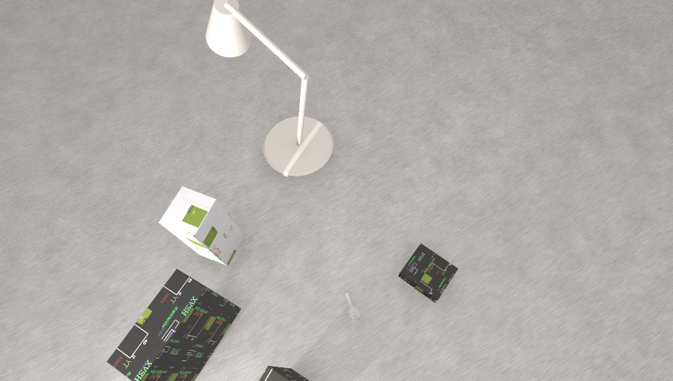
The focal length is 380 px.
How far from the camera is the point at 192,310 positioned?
56.2 centimetres

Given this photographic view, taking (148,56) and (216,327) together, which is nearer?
(216,327)

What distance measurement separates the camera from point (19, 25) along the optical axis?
1.134 metres

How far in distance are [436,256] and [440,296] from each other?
0.077 m

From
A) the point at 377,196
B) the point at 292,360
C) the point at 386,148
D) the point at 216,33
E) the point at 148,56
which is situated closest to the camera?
the point at 216,33

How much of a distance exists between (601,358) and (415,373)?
1.101ft

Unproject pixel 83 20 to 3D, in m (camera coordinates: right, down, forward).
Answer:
(-0.753, -0.506, 1.134)

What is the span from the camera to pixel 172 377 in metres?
0.604

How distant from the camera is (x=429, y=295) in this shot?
0.724 m

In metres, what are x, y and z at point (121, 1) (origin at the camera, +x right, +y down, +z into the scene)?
(-0.656, -0.575, 1.163)

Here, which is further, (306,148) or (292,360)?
(306,148)

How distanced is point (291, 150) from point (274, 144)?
0.151 feet

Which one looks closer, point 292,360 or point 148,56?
point 292,360

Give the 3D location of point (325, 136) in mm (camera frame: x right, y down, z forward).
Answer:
(-25, -128, 899)

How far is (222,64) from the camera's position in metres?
1.035

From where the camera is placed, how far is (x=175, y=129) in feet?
3.107

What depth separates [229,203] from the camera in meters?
0.852

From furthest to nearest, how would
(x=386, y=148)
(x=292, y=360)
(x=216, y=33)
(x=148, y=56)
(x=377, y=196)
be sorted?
1. (x=148, y=56)
2. (x=386, y=148)
3. (x=377, y=196)
4. (x=292, y=360)
5. (x=216, y=33)

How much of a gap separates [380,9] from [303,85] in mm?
593

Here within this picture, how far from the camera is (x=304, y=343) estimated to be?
2.357 feet

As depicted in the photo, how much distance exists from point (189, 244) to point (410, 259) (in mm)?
426

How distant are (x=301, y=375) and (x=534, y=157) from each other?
68.6cm

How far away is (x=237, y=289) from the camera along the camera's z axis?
76.8 cm
